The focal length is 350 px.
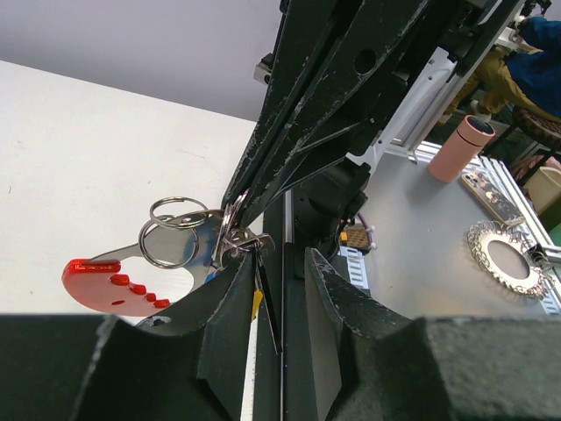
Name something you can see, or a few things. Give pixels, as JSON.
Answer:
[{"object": "keyring", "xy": [175, 215]}]

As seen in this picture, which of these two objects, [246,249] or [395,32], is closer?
[395,32]

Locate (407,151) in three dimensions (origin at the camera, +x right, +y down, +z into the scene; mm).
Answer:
(287, -148, 790)

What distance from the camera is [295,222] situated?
54.1cm

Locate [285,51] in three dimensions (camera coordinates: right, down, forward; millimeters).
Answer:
(1, -65, 136)

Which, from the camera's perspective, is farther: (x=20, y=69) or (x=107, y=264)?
(x=20, y=69)

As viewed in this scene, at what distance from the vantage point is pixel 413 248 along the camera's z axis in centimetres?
59.1

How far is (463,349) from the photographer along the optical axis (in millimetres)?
32

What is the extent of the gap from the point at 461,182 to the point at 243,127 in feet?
1.639

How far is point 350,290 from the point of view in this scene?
3.80 inches

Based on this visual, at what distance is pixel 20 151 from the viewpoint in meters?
0.492

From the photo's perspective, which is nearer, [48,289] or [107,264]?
[107,264]

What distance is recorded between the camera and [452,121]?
2496 millimetres

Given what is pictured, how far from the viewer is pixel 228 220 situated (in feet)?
0.459

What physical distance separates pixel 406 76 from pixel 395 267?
43.7cm

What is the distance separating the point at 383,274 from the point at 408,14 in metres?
0.459

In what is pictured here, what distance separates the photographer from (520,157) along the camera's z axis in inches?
99.65

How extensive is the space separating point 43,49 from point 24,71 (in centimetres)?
6.5
